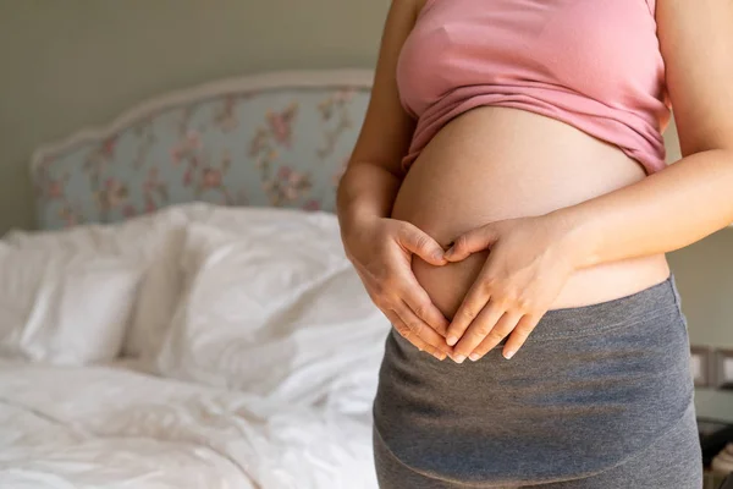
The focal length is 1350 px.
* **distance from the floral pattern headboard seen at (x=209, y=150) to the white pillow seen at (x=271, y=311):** 0.9 m.
